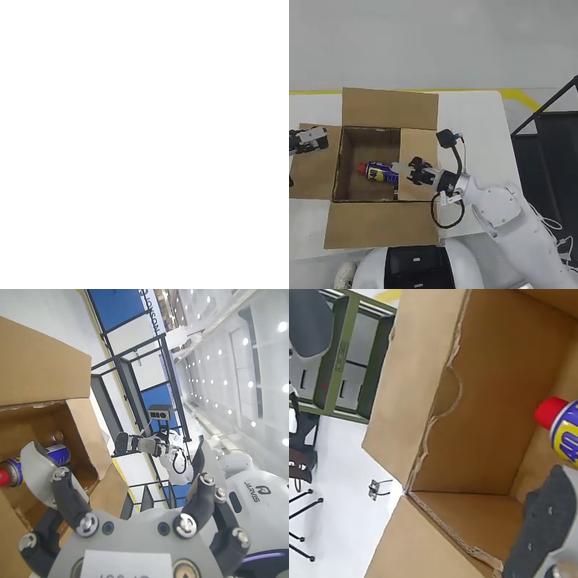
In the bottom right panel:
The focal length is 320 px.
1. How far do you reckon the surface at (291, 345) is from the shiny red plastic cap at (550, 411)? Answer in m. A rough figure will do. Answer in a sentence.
Between the surface at (291, 345) and the shiny red plastic cap at (550, 411), the distance is 0.25 m.
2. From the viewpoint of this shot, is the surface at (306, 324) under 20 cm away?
no
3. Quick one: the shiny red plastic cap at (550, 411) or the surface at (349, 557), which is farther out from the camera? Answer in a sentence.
Of the surface at (349, 557) and the shiny red plastic cap at (550, 411), the one sitting further away is the surface at (349, 557).
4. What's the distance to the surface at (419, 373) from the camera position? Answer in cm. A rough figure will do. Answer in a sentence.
The distance from the camera to the surface at (419, 373) is 36 cm.
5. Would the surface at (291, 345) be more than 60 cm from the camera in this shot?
no
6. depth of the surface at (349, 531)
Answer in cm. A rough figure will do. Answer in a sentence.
The distance between the lens and the surface at (349, 531) is 237 cm.
